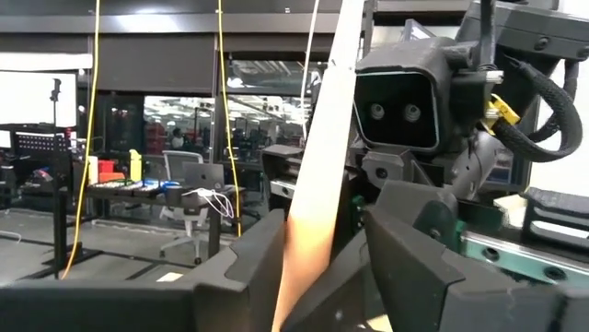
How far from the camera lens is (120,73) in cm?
331.6

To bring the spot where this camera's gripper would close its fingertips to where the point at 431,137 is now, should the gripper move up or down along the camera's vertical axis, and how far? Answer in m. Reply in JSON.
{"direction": "up", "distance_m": 0.035}

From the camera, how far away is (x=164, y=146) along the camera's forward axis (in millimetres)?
3536

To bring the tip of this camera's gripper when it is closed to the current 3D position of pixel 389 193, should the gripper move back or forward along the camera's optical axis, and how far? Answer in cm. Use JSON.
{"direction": "forward", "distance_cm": 2.2}

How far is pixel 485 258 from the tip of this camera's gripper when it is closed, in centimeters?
7.4

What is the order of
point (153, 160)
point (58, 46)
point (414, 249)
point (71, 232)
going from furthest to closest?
point (58, 46), point (153, 160), point (71, 232), point (414, 249)

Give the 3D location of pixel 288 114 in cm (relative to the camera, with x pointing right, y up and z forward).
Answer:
(-10.1, 62.1, 343.5)

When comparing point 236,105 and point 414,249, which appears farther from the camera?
point 236,105

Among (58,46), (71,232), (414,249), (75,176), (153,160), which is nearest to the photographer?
(414,249)

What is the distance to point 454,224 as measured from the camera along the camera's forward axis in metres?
0.120

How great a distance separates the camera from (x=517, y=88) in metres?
0.170

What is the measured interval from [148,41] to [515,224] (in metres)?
3.840

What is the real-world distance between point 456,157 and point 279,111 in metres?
3.353

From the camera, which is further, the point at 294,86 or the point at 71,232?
the point at 294,86

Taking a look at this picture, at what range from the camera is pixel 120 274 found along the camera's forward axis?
7.870ft

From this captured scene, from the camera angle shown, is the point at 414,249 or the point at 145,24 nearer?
the point at 414,249

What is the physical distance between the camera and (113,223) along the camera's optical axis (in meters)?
3.629

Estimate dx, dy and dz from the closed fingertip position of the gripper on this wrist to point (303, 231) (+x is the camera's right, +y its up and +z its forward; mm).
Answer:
(-8, -4, -1)

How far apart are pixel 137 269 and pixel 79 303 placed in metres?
2.932

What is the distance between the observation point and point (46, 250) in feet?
9.129

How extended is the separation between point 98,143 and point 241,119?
5.576 ft

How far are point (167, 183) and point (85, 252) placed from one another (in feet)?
4.525

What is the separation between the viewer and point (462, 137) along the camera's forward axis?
15.6 centimetres

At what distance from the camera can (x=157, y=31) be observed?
3147 millimetres

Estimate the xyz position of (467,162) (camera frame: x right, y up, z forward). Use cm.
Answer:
(9.8, 0.4, 17.0)

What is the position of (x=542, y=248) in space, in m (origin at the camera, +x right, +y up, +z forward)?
(0.097, -0.032, 0.117)

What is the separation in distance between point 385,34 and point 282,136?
153.6 centimetres
